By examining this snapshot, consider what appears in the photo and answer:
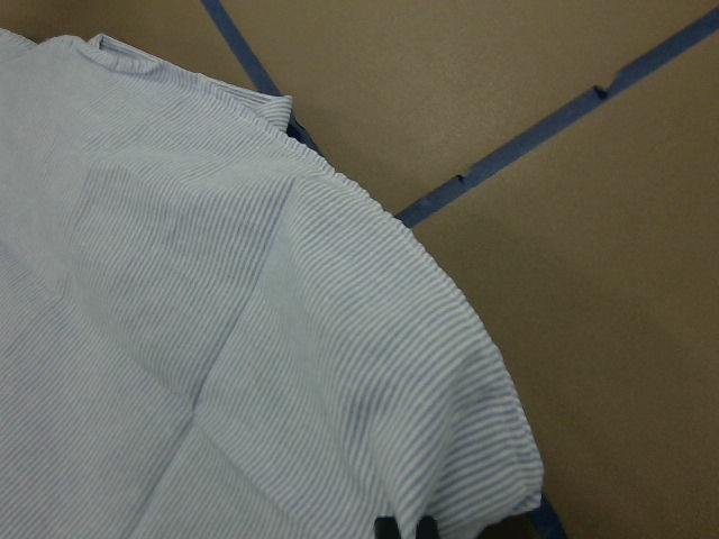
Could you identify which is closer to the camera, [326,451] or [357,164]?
[326,451]

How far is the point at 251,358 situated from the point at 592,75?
200 mm

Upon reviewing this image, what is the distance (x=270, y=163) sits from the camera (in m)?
0.227

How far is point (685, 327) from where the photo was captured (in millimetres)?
196

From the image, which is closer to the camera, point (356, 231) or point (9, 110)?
point (356, 231)

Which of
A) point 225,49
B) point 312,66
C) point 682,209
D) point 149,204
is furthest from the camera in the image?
point 225,49

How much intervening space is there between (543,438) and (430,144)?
0.140 meters

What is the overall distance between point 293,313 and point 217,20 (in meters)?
0.220

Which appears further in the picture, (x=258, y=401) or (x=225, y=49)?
(x=225, y=49)

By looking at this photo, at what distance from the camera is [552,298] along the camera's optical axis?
8.37 inches

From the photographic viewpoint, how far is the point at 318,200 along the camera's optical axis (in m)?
0.197

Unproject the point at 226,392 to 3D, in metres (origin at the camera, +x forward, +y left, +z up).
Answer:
(0.213, 0.055, -0.051)

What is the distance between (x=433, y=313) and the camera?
0.537ft

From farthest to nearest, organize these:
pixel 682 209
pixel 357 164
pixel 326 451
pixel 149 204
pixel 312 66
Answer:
pixel 312 66, pixel 357 164, pixel 149 204, pixel 682 209, pixel 326 451

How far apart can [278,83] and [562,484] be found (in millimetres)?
240

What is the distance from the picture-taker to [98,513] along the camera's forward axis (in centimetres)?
21.8

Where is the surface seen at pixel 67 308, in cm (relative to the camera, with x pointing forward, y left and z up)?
(25.9, 14.6, -2.0)

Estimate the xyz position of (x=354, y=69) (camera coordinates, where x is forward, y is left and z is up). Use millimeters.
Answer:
(279, 3, 107)

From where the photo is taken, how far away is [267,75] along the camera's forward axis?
293 millimetres

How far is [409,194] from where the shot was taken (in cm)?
24.5

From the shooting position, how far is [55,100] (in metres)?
0.303

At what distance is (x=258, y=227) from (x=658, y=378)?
0.165 metres

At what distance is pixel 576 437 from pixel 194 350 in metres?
0.156
